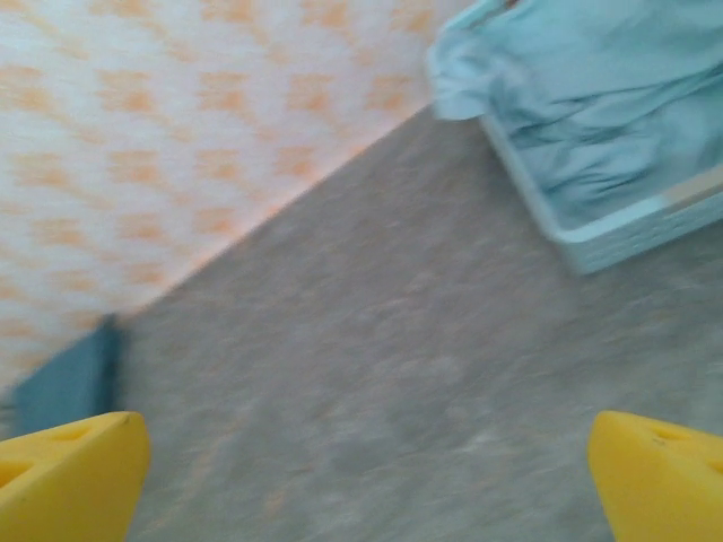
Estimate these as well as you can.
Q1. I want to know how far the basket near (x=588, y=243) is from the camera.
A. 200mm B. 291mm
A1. B. 291mm

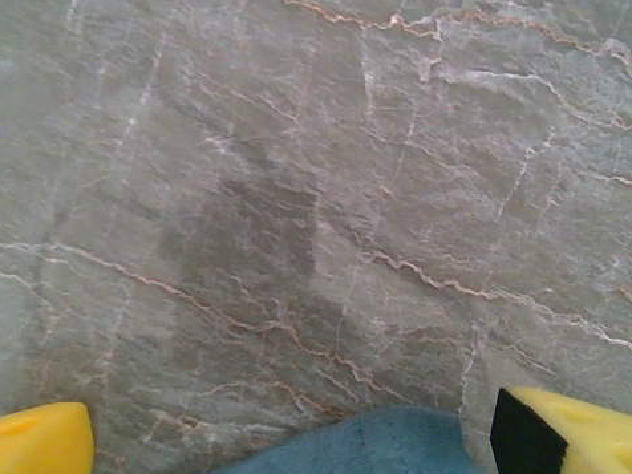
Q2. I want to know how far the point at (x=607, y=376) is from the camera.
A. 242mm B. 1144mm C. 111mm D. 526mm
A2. C. 111mm

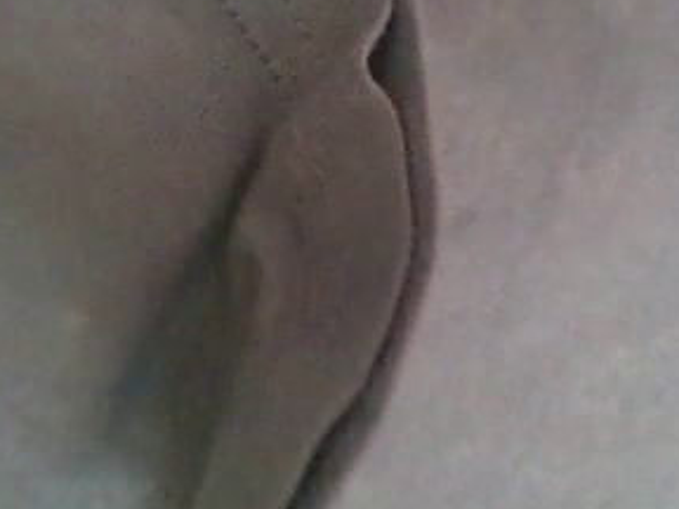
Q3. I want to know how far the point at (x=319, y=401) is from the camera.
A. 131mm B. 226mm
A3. A. 131mm

